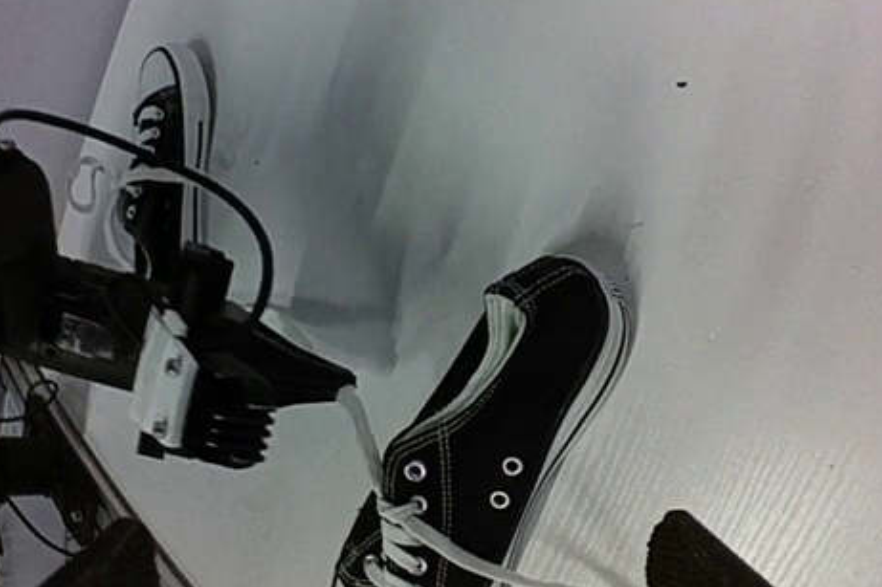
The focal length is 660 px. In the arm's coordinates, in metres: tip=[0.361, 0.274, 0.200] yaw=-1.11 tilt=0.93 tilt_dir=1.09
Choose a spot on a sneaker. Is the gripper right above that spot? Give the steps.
Sneaker: at (431, 553)
Going straight down, the gripper lands at: (706, 432)
Offset right in the picture: about -0.117 m
Offset up in the picture: about -0.054 m
Picture right, in the arm's axes = (cos(yaw), sin(yaw)) = (cos(-1.11), sin(-1.11)) = (0.445, -0.896)
Picture up, in the arm's axes = (-sin(yaw), cos(yaw)) = (0.896, 0.445)
Move = offset right * picture right + offset up * picture up = -0.117 * (0.445, -0.896) + (-0.054) * (0.896, 0.445) = (-0.100, 0.081) m
New position = tip + move = (0.361, 0.274) + (-0.100, 0.081) = (0.261, 0.355) m
Length of the move = sqrt((-0.100)^2 + 0.081^2) = 0.129 m
Lined up (within 0.02 m)? 0.129 >= 0.02, so no
